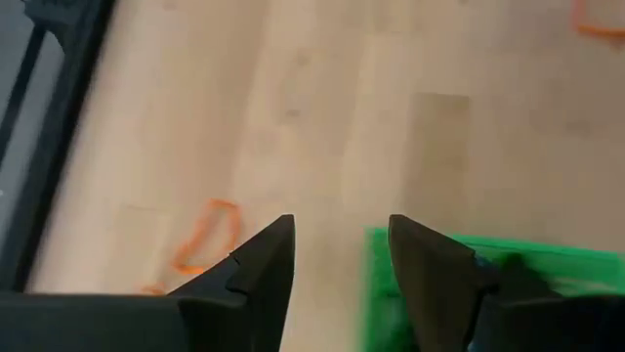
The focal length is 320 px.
Operator: Work out how much the end effector should move sideways and vertically to point at the green basket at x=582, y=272. Tell me briefly.
Robot: That's 15.8 cm to the right and 6.7 cm down.
Operator: Forward gap along the gripper's axis between gripper tips and the green basket? Tell me briefly.
Robot: 7.0 cm from the fingertips.
